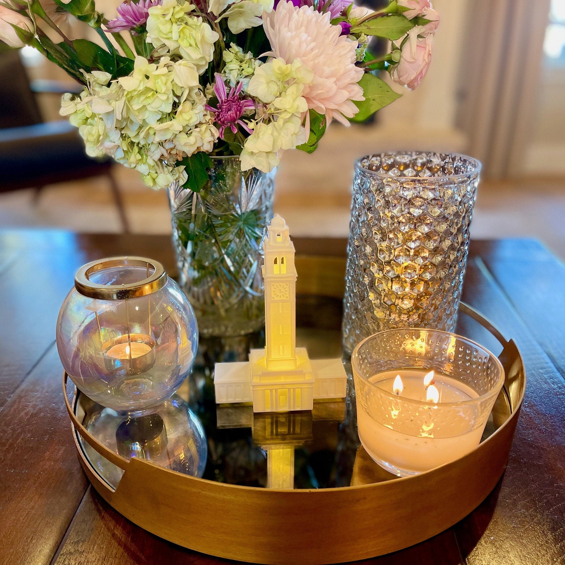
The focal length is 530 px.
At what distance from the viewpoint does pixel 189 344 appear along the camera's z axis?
1.66 feet

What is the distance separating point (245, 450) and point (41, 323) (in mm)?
380

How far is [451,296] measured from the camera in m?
0.56

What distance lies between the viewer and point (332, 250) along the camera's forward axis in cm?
88

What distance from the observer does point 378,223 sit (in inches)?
21.2

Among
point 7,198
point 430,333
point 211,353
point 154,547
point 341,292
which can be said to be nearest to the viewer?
point 154,547

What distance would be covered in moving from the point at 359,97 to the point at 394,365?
0.25m

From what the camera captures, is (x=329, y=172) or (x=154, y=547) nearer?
(x=154, y=547)

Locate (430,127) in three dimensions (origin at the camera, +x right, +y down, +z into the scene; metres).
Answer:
(0.79, -0.83, 2.85)

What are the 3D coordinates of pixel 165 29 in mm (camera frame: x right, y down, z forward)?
(-89, -194, 406)

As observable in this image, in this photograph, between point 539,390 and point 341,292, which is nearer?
point 539,390

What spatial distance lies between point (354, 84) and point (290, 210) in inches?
82.5

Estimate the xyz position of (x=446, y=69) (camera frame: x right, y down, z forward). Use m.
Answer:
(0.85, -1.10, 2.75)

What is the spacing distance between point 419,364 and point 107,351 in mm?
292

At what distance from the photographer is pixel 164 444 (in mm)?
480

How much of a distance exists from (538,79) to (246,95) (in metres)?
2.79

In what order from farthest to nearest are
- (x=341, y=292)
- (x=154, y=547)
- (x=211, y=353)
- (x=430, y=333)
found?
(x=341, y=292), (x=211, y=353), (x=430, y=333), (x=154, y=547)

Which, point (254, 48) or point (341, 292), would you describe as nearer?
point (254, 48)

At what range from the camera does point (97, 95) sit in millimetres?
446

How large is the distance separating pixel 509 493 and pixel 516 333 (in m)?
0.28

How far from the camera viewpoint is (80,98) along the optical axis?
1.57 feet

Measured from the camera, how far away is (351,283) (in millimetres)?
600

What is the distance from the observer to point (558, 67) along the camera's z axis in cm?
287
